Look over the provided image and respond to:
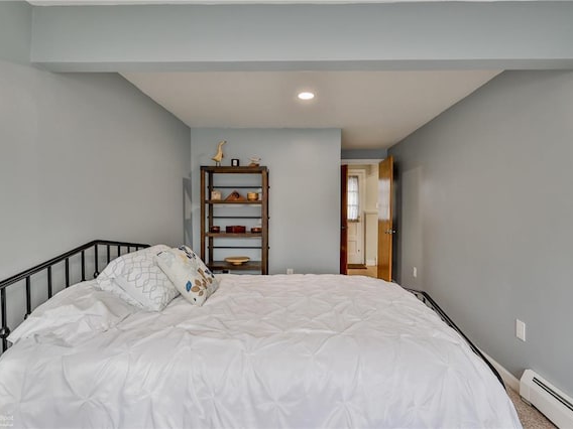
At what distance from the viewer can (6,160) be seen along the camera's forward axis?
4.98 ft

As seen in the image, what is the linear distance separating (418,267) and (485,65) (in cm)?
291

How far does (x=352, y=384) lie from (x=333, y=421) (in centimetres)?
16

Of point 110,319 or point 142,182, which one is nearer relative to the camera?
point 110,319

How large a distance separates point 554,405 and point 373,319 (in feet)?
4.27

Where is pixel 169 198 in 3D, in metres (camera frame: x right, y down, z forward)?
(-1.29, -0.17, 3.43)

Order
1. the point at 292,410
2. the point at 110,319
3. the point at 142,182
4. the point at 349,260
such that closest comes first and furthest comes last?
1. the point at 292,410
2. the point at 110,319
3. the point at 142,182
4. the point at 349,260

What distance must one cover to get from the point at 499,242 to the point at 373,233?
4.79m

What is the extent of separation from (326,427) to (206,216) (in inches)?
128

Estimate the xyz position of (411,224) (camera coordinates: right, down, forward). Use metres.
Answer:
(1.76, 0.14, 4.35)

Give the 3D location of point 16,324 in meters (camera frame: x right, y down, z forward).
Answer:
(-1.38, 0.57, 1.58)

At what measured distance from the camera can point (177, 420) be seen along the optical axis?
4.13 feet

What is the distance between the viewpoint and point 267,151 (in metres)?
4.11

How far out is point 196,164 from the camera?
162 inches

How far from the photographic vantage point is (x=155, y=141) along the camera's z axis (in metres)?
3.09

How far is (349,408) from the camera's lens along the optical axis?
125 cm

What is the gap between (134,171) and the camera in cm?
269

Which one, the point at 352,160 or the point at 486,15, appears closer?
the point at 486,15

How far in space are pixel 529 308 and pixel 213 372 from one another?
2171mm

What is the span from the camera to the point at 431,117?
11.7 ft

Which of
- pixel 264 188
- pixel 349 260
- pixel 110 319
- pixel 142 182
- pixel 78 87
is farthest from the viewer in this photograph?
pixel 349 260

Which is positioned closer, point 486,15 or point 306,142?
point 486,15

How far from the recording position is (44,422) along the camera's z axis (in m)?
1.30
